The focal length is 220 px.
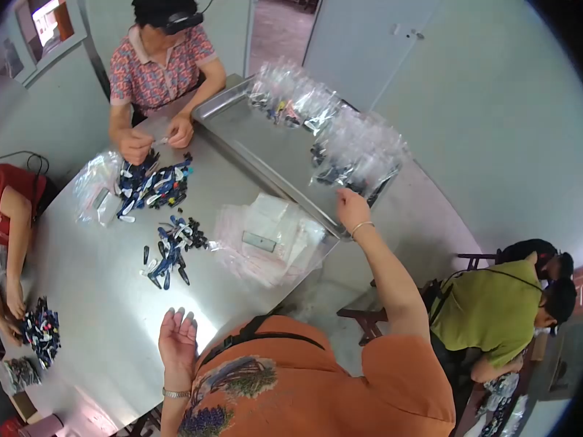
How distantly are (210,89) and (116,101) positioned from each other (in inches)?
12.90

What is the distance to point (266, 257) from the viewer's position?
488 mm

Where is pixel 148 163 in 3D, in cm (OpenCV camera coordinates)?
(-39.9, -16.3, 52.2)

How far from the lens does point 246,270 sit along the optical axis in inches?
19.08

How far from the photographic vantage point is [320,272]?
1336mm

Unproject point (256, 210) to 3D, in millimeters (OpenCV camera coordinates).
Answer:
(-83, -20, 526)

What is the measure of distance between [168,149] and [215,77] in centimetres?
29.1

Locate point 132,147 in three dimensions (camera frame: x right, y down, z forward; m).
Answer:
(-0.366, -0.172, 0.405)

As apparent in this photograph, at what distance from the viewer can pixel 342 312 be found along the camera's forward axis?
1222 millimetres

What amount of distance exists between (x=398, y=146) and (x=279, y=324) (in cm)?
60.5

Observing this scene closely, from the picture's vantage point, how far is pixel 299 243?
0.511 metres

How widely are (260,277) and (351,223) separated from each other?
0.232 m

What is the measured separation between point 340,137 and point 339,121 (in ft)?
0.220

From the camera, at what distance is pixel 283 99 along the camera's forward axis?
630 mm

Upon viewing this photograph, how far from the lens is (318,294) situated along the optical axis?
1267 millimetres

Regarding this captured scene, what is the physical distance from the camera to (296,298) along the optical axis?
121.8 centimetres

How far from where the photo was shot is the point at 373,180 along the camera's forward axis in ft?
1.994
